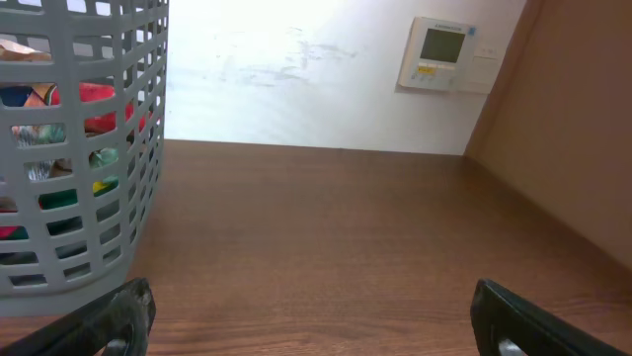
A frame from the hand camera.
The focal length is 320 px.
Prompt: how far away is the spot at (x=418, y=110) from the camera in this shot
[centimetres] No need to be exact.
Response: 67 centimetres

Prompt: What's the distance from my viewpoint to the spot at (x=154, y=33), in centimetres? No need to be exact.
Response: 28 centimetres

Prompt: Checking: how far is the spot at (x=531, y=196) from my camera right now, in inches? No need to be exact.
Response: 24 inches

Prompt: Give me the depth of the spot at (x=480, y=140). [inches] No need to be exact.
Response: 29 inches

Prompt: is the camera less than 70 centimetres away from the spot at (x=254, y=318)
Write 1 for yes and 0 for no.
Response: 1

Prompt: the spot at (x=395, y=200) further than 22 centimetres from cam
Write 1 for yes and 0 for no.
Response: 1

